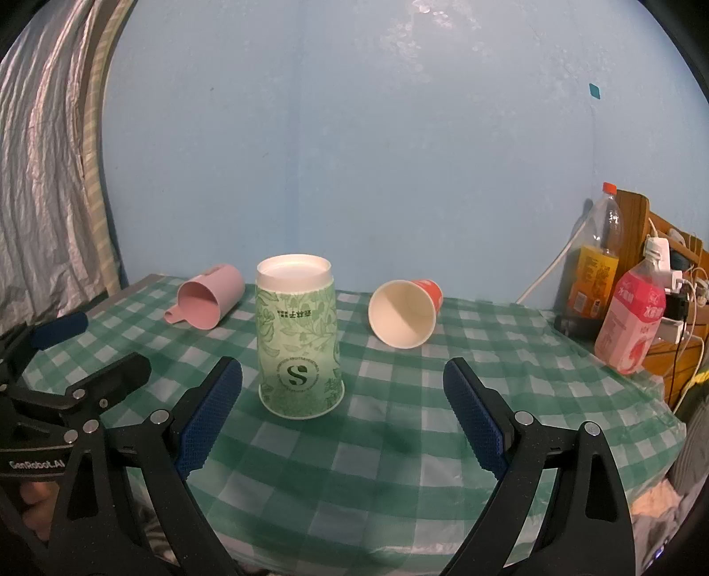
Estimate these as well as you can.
Please estimate how far the surface at column 188, row 437 lies from the surface at column 172, row 86. Roughly is fine. Answer in a sentence.
The real-world distance between the surface at column 188, row 437 and the surface at column 172, row 86 is approximately 0.63 metres.
How far does the surface at column 455, row 355 sit from the surface at column 259, row 437? Roughly is fine. Answer in a sentence.
Taking depth into account, the surface at column 259, row 437 and the surface at column 455, row 355 are 0.24 metres apart.
Estimate the camera's range to the surface at column 480, row 111. Roughly is fine. Answer in a sentence.
The surface at column 480, row 111 appears at a camera distance of 0.33 metres.
